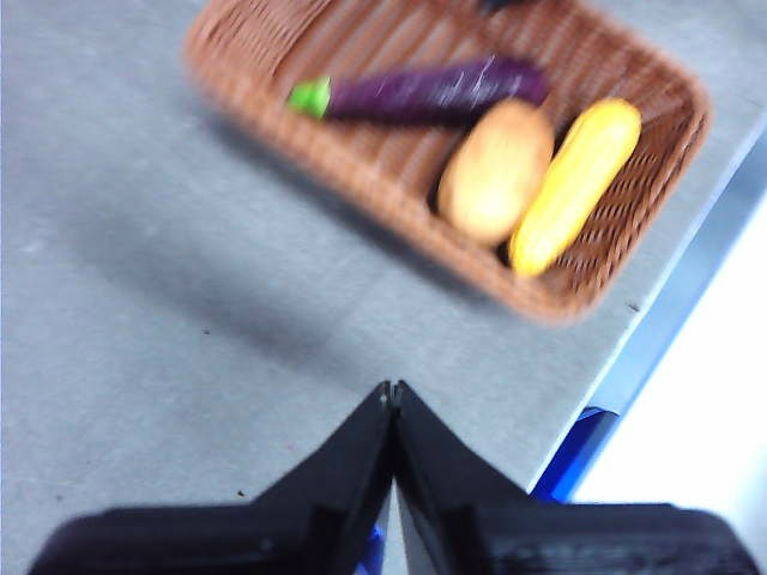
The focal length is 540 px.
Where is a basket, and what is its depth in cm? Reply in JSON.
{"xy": [252, 48], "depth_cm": 42.1}
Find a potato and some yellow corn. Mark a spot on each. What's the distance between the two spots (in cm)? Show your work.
Potato: pixel (491, 180), depth ≈ 35.7 cm
Yellow corn: pixel (601, 143), depth ≈ 36.6 cm
Gap across the image ≈ 7.9 cm
Depth gap = 36.6 − 35.7 = 0.9 cm
Distance = √(gap across the image² + depth gap²) = √(7.9² + 0.9²) = 8.0 cm
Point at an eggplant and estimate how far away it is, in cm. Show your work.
Pixel: (453, 95)
Opposite edges: (301, 111), (546, 80)
Span in pixels = √((546 − 301)² + (111 − 80)²) = 247 px
True span ≈ 18.8 cm
Distance = focal length × true span / span in pixels = 540 × 18.8 / 247 = 41.1 cm
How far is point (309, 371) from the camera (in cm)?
40.5
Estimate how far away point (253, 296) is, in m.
0.430
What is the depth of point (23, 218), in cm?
46.1
